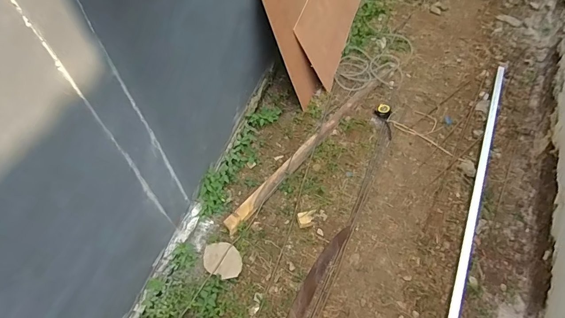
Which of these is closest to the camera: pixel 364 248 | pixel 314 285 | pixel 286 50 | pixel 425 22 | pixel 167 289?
pixel 314 285

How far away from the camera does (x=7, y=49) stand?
1.718 ft

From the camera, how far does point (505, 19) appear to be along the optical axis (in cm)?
218.0

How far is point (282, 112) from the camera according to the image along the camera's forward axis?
1.769m

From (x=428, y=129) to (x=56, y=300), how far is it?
1.632 m

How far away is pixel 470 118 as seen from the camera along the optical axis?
176.8 centimetres

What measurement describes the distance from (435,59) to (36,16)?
194.5 cm

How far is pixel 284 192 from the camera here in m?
1.533

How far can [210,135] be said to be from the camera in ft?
4.459

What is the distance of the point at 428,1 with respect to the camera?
226.5 cm

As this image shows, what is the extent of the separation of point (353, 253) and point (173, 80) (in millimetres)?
930

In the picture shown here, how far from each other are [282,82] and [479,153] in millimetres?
1022

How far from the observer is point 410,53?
202.5cm

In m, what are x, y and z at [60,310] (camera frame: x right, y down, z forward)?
(-0.528, 0.361, 0.833)

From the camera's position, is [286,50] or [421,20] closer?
[286,50]

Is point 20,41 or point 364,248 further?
point 364,248

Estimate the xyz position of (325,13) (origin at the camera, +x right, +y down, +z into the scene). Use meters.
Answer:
(0.225, -0.762, 1.839)

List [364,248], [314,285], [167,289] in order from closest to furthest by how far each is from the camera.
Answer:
[314,285] < [167,289] < [364,248]

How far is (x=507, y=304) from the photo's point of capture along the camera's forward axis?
1.272 m

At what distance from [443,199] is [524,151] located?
48.8cm

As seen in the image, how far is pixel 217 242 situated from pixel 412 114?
1152 millimetres

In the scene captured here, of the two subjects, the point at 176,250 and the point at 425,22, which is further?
the point at 425,22

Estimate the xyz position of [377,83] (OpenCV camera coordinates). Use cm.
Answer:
(51.8, -41.2, 189.9)
